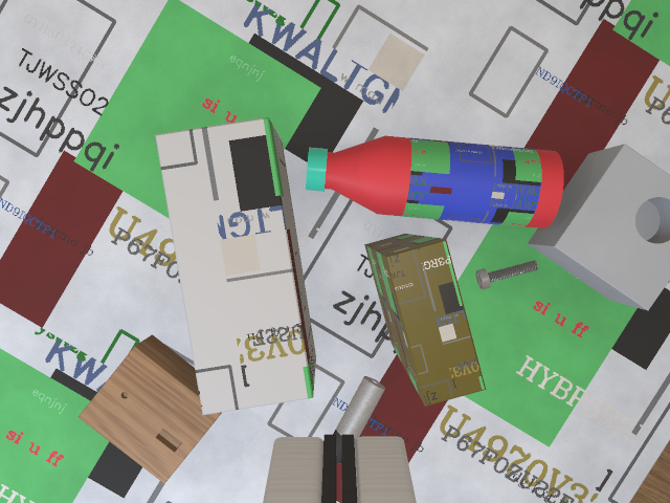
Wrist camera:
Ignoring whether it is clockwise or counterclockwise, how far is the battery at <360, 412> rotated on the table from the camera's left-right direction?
62 deg.
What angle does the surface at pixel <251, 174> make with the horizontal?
0 deg.
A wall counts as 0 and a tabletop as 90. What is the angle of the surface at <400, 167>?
82 deg.
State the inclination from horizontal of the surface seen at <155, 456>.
0 deg.
